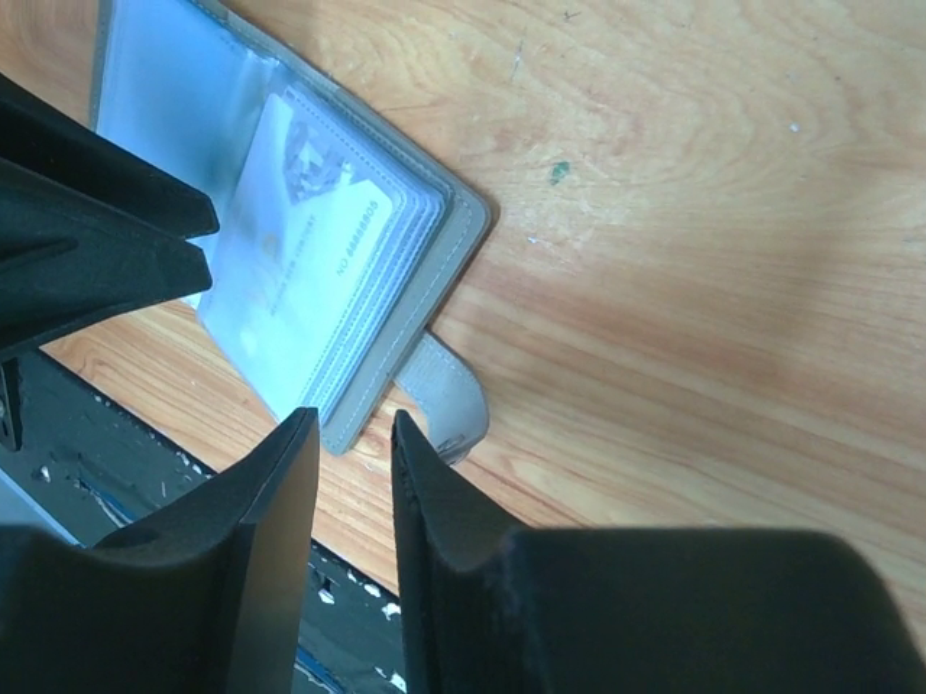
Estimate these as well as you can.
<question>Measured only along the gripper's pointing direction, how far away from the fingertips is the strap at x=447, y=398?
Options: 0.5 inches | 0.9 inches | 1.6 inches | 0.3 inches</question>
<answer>0.9 inches</answer>
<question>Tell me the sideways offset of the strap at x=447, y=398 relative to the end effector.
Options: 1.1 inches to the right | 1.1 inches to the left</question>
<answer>1.1 inches to the right</answer>
